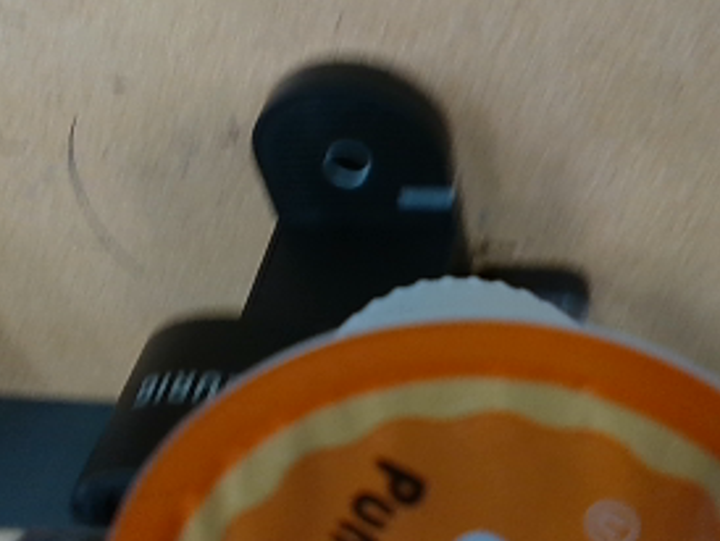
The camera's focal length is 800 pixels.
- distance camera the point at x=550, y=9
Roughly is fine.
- 41 cm
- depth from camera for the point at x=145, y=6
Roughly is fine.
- 46 cm
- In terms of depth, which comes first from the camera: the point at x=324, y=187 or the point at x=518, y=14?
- the point at x=518, y=14
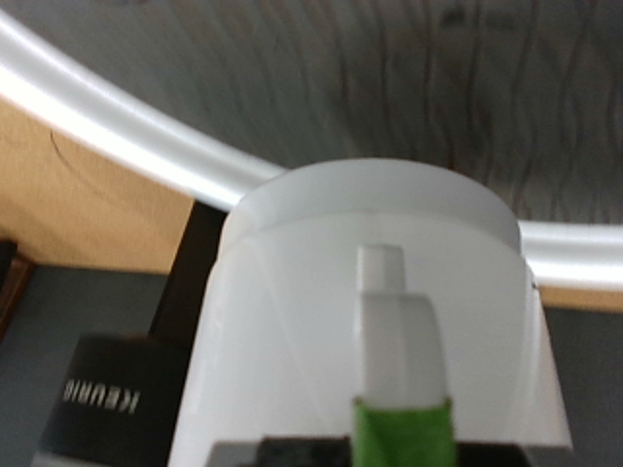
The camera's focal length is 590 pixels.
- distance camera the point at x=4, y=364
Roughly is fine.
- 91 cm
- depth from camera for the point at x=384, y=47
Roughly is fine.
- 13 cm
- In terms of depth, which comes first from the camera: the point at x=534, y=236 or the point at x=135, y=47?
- the point at x=135, y=47
